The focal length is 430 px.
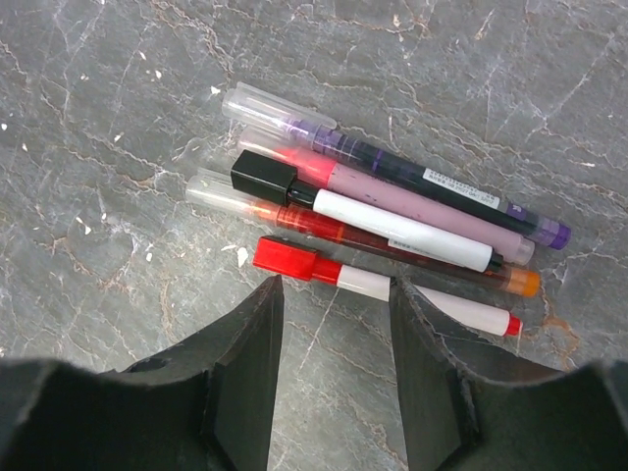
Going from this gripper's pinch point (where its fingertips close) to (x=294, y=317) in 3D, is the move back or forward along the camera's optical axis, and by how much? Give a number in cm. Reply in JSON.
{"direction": "forward", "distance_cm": 2.9}

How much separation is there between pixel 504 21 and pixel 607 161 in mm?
66

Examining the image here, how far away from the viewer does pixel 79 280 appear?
0.197 meters

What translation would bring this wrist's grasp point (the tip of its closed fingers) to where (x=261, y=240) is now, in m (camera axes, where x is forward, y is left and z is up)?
(0.019, 0.029, 0.015)

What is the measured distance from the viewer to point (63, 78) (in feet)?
0.630

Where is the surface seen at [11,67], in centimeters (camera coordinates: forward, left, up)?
(19.6, 13.4, 7.5)

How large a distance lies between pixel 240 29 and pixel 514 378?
167 mm

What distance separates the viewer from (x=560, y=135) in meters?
0.155

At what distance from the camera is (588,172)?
0.504 ft

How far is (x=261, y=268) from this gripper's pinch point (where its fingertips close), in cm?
3.4

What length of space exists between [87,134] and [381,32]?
0.436 ft

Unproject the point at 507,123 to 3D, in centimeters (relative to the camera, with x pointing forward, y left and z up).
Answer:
(15.8, -7.5, 4.3)

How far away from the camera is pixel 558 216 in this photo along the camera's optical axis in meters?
0.157

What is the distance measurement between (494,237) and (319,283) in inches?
2.78

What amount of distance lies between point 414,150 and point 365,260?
48 mm

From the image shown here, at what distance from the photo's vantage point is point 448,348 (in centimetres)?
8.2

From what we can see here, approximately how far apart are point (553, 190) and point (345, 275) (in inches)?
3.39

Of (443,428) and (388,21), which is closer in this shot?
(443,428)

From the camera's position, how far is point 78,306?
198 mm

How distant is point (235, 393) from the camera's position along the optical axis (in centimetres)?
8.2

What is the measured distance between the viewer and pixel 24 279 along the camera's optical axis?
0.202 m

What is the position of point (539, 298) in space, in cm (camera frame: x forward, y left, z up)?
(16.0, -8.8, -2.5)

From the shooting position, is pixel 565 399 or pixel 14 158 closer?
pixel 565 399

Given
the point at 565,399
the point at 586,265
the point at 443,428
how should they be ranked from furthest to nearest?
the point at 586,265, the point at 443,428, the point at 565,399

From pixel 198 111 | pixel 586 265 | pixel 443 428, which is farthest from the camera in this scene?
pixel 198 111

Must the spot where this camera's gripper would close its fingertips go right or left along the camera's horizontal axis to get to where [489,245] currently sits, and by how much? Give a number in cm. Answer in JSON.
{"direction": "right", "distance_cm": 5.6}

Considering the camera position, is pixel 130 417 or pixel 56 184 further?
pixel 56 184
